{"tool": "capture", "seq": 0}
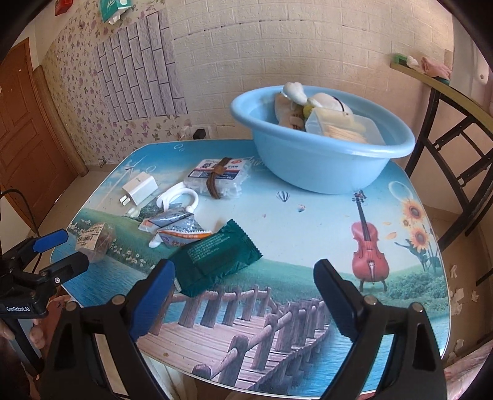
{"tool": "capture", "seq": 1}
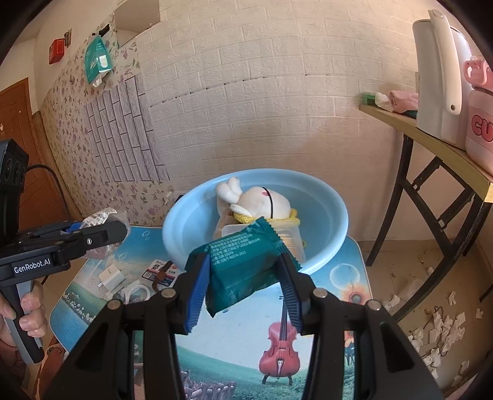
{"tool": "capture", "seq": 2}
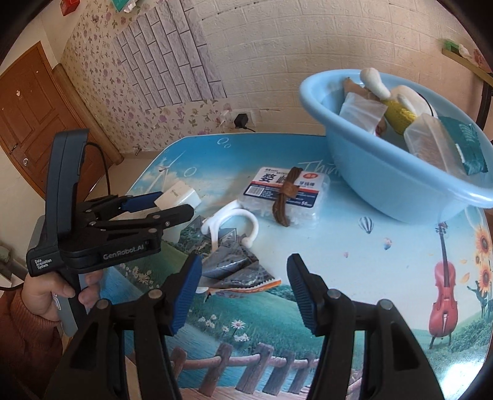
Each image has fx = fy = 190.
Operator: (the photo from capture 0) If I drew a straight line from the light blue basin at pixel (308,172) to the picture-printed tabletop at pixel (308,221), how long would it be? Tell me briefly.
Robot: 5cm
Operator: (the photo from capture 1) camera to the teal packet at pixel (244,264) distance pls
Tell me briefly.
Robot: Somewhere near 12cm.
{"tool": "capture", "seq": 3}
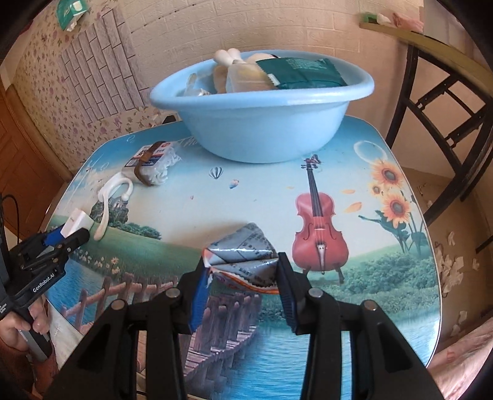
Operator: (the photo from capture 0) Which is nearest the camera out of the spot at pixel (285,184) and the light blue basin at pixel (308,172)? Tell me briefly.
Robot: Going with the light blue basin at pixel (308,172).
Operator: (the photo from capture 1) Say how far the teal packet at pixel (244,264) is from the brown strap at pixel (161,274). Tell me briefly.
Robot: ~19cm
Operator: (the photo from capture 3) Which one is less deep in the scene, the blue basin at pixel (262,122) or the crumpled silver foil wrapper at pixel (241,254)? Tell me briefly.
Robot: The crumpled silver foil wrapper is closest.
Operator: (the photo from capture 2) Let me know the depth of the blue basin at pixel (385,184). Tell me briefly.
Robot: Close to 11cm.
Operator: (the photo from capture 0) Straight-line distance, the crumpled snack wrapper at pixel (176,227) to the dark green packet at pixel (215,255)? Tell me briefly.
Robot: roughly 5cm
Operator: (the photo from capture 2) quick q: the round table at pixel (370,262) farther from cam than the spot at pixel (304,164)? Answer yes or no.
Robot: No.
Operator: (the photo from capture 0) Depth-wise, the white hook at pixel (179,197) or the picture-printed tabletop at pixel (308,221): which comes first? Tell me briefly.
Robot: That would be the picture-printed tabletop.
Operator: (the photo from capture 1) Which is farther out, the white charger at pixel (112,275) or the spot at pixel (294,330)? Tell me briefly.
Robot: The farther one is the white charger at pixel (112,275).
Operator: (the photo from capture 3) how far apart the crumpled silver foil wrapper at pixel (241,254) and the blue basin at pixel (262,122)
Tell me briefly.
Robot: Just about 10cm.
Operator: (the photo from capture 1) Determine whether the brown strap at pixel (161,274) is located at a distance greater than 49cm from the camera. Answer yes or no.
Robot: No.
